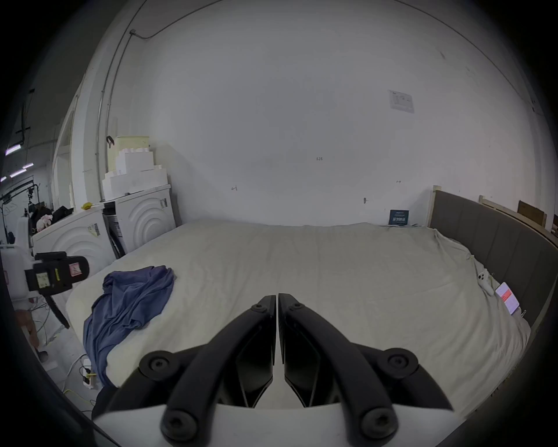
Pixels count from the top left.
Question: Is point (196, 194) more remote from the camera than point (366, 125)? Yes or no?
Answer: yes

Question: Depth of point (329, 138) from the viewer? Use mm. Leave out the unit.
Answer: 1009

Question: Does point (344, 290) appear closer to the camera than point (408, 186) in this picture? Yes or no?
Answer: yes

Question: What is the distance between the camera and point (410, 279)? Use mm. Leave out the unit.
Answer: 485

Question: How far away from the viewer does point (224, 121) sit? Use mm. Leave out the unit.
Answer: 1086

